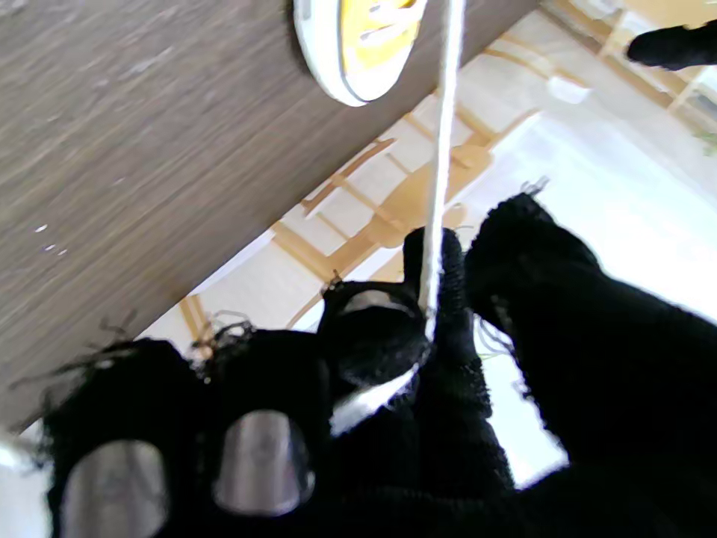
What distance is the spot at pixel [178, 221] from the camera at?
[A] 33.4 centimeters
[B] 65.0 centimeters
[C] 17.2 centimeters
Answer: A
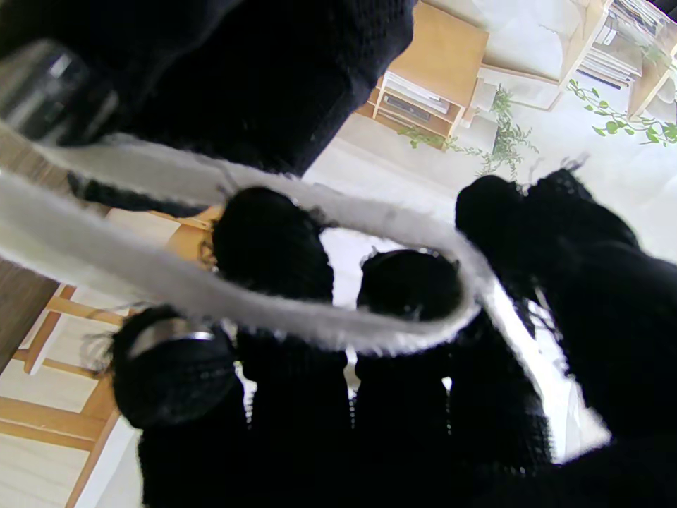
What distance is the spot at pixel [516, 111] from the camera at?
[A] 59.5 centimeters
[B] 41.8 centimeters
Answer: A
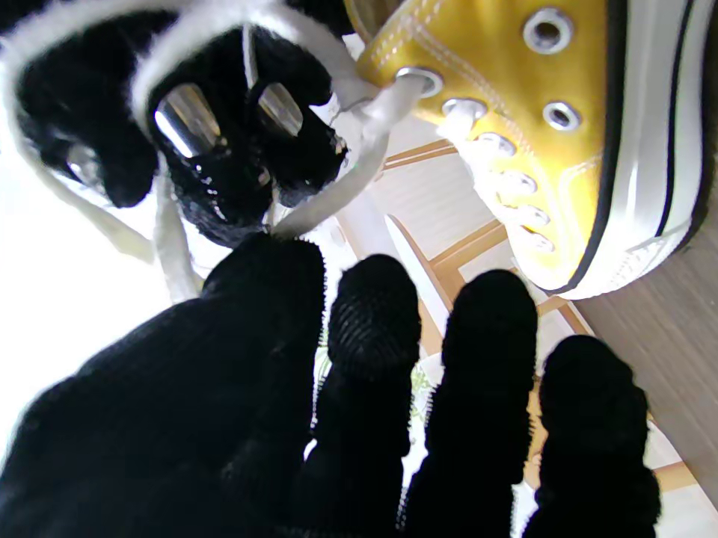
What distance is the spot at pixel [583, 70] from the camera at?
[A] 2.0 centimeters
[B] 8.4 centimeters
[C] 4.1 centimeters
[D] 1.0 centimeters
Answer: B
